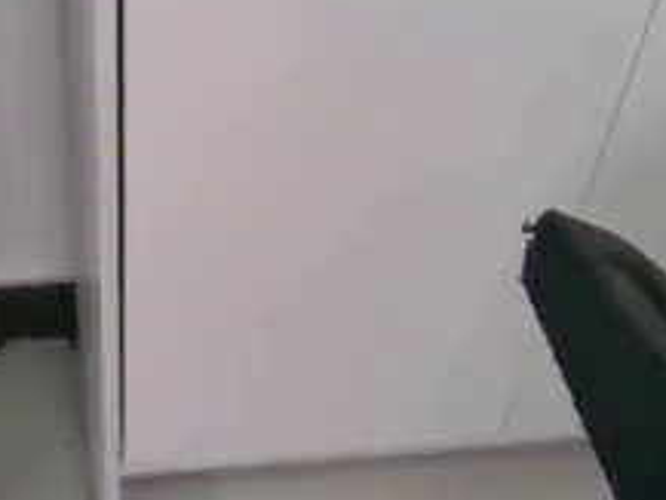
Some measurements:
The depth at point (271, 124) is 20.3 in.
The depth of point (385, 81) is 20.3 in.
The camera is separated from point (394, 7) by 19.3 in.
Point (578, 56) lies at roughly 21.1 in from the camera.
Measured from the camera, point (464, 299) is 24.7 in away.
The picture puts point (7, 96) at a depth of 29.5 in.
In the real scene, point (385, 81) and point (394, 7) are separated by 1.6 in, point to point.
